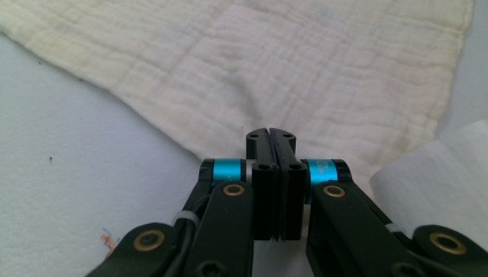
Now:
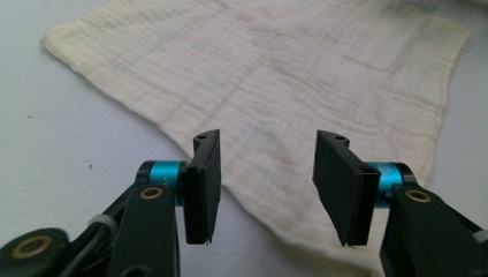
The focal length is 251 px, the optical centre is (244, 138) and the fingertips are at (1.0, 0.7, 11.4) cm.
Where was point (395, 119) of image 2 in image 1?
[400, 50]
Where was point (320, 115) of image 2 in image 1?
[302, 55]
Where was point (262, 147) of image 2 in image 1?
[234, 101]
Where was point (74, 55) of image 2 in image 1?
[8, 21]
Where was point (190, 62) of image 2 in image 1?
[146, 11]
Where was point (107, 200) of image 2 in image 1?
[73, 196]
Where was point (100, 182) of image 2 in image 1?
[62, 176]
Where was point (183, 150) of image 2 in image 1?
[141, 116]
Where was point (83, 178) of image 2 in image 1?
[43, 173]
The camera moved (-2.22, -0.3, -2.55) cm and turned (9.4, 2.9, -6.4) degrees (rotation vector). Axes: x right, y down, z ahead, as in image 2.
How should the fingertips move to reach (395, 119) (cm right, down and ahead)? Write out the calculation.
In image 1: (400, 50)
Lens distortion: small
Corrected for the turn = (400, 50) rotated by (-9.4, -2.9, 6.4) degrees = (384, 112)
Parallax in x = 384 - 395 = -11 px
Pixels from centre = 384 - 244 = 140 px
Depth = (focal length × move right - pixels from centre × move ahead) / parallax = (251 × (-2.22) - 140 × (-2.55)) / (-11) = (-557.22 - (-357)) / (-11) = -200.22 / (-11) = 18.2 cm
Right of the camera ≈ 11.1 cm
Down from the camera ≈ -1.4 cm
Offset = (right, down, depth) - fingertips = (11.1, -1.4, 18.2) - (1.0, 0.7, 11.4) = (10.1, -2.1, 6.8) cm
If I closed now, would that point be between the fingertips? no
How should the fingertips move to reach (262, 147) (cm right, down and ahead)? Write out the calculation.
In image 1: (234, 101)
Lens distortion: small
Corrected for the turn = (234, 101) rotated by (-9.4, -2.9, 6.4) degrees = (223, 141)
Parallax in x = 223 - 262 = -39 px
Pixels from centre = 223 - 244 = -21 px
Depth = (focal length × move right - pixels from centre × move ahead) / parallax = (251 × (-2.22) - (-21) × (-2.55)) / (-39) = (-557.22 - 53.55) / (-39) = -610.77 / (-39) = 15.7 cm
Right of the camera = (x - centre x) × depth / focal length = (262 - 244) × 15.7 / 251 = 1.1 cm
Down from the camera = (y - centre y) × depth / focal length = (147 - 138) × 15.7 / 251 = 0.6 cm
Offset = (right, down, depth) - fingertips = (1.1, 0.6, 15.7) - (1.0, 0.7, 11.4) = (0.1, -0.1, 4.3) cm
If I closed now, would that point be between the fingertips? no
